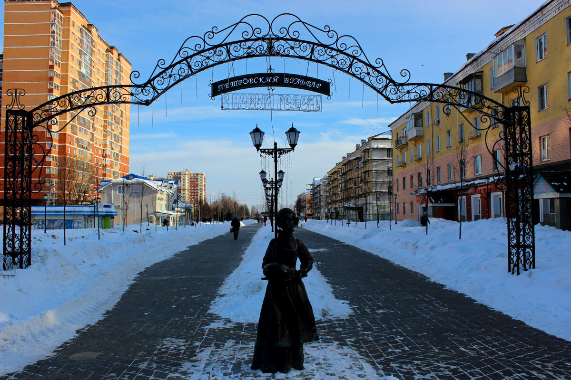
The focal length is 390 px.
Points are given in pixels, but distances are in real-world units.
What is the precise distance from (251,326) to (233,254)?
11.3m

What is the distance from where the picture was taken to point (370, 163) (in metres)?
71.0

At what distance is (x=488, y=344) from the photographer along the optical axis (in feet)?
16.7

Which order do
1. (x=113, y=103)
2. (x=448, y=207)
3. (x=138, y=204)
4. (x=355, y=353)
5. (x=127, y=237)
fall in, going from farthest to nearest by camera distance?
1. (x=138, y=204)
2. (x=448, y=207)
3. (x=127, y=237)
4. (x=113, y=103)
5. (x=355, y=353)

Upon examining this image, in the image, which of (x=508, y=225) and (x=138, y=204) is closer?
(x=508, y=225)

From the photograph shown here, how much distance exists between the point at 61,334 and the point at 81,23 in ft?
265

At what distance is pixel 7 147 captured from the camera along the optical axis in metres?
8.38

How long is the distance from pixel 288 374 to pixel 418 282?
267 inches

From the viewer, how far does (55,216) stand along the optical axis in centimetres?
3122

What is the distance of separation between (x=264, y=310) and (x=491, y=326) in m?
3.85

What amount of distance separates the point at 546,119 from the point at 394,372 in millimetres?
21245

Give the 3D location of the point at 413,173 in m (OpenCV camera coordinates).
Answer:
(13.65, -1.75, 42.12)

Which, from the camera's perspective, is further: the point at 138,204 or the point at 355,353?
the point at 138,204

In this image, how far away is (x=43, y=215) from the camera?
104 ft

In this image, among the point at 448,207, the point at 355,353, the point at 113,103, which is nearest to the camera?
the point at 355,353

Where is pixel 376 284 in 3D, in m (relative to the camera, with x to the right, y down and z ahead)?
(2.23, 2.32, 9.70)

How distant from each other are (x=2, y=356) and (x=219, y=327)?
2727 mm

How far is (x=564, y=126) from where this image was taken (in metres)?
19.0

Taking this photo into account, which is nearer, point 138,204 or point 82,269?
point 82,269

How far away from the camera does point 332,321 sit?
6332 millimetres

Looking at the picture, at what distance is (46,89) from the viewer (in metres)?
65.8

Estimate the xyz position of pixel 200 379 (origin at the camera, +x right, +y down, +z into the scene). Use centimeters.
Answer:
(-87, 194, 404)

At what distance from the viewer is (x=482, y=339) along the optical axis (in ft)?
17.5
